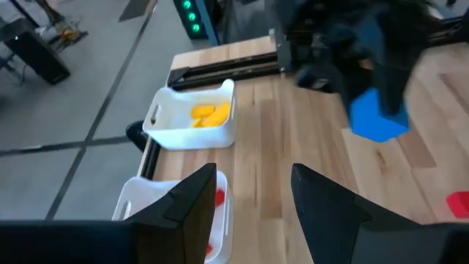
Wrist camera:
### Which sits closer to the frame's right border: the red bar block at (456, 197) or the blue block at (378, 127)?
the red bar block

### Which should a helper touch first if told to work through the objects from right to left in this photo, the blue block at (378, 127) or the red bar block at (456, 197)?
the red bar block

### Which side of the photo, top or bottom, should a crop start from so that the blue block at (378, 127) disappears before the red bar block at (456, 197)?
top

